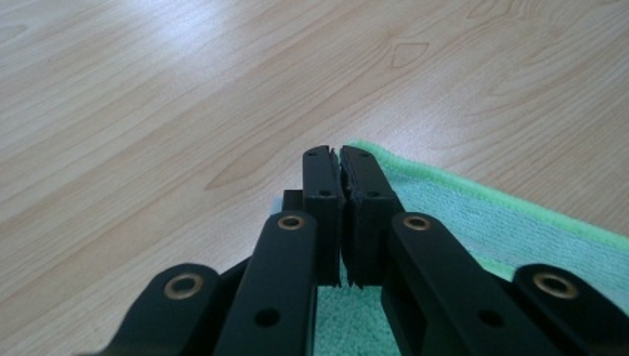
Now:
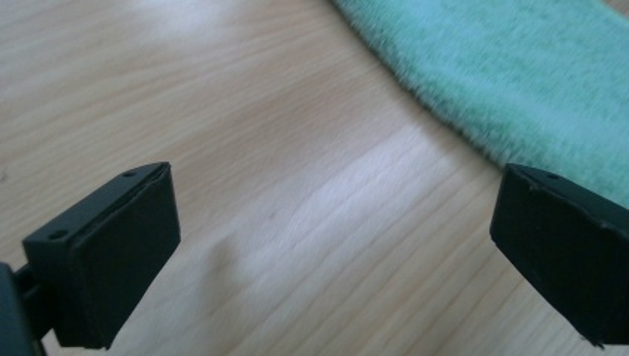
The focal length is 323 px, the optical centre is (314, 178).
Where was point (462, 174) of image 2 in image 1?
out of view
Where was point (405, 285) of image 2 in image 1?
out of view
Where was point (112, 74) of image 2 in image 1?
out of view
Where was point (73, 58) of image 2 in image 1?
out of view
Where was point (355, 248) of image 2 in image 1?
out of view
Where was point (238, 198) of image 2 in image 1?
out of view
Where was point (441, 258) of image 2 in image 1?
out of view
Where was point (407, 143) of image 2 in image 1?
out of view
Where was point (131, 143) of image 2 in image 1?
out of view
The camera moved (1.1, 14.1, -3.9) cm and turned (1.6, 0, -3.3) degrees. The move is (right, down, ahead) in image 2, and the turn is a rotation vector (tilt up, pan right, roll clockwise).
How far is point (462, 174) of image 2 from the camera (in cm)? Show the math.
Match in image 1: out of view, so can't triangulate
Estimated depth: about 13.7 cm
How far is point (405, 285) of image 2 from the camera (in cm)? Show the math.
Match in image 1: out of view, so can't triangulate
Estimated depth: about 11.7 cm
